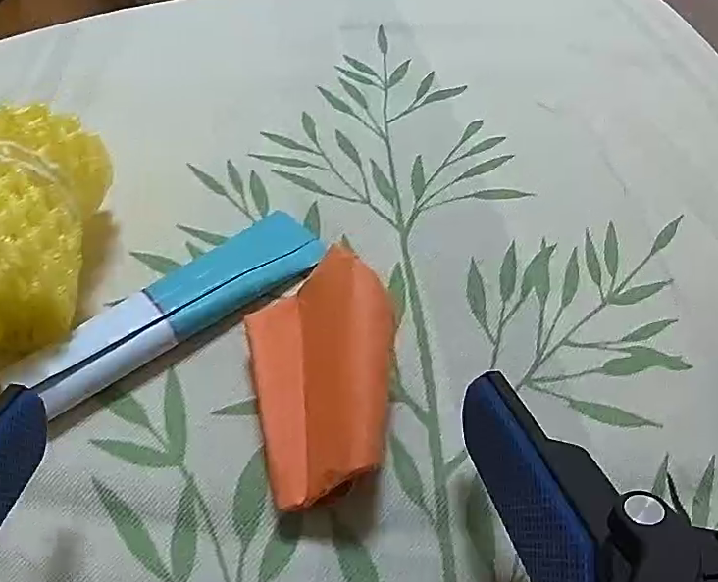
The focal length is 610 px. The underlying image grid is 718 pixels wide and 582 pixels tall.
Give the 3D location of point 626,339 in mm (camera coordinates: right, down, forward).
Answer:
(74, 15, 155)

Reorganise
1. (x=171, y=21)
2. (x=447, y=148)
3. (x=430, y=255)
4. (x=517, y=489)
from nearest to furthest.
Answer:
1. (x=517, y=489)
2. (x=430, y=255)
3. (x=447, y=148)
4. (x=171, y=21)

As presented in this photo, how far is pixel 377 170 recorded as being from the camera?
7.59 inches

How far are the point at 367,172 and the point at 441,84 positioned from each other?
60mm

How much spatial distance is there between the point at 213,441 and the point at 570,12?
0.858 feet

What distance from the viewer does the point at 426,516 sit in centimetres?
12.7

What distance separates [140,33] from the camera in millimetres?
254

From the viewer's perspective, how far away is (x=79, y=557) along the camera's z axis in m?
0.116

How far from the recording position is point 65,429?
0.135 meters

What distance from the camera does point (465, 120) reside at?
21.0cm

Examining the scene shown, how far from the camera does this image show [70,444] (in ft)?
0.435

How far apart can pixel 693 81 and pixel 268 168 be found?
0.201 m

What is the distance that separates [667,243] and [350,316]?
0.113 meters

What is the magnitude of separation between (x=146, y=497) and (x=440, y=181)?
12.8 cm

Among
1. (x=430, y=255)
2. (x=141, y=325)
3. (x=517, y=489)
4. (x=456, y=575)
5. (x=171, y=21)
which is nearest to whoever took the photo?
(x=517, y=489)

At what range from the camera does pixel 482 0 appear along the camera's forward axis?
0.891ft

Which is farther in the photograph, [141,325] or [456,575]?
[141,325]

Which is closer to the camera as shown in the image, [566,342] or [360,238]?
[566,342]

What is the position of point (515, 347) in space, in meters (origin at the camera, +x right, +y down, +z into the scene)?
(0.041, 0.015, 0.154)

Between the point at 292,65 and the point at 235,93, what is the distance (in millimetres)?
29

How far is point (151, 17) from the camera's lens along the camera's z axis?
10.40 inches

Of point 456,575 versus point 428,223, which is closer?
point 456,575

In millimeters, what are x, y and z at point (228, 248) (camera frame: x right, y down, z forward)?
(-36, -12, 165)
